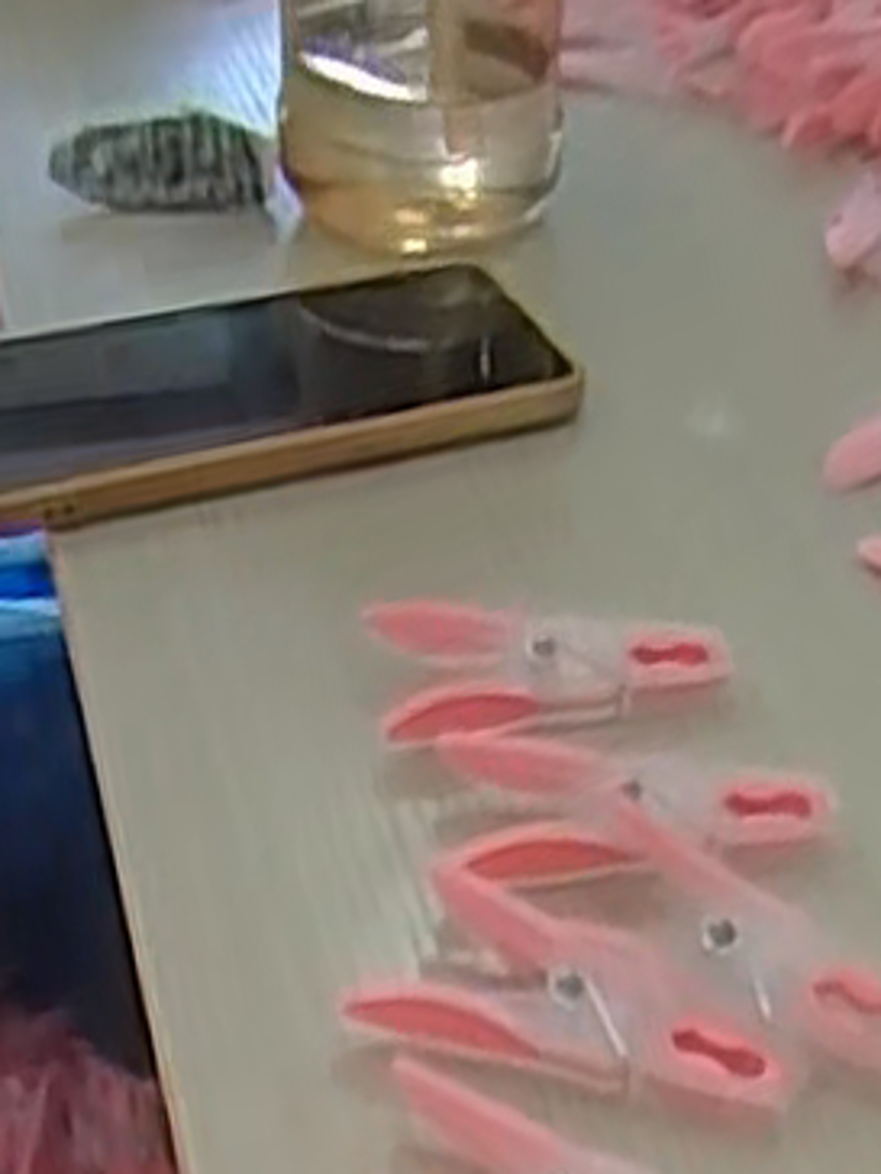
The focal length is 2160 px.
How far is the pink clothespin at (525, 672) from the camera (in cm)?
46.2
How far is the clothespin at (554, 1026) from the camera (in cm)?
37.5
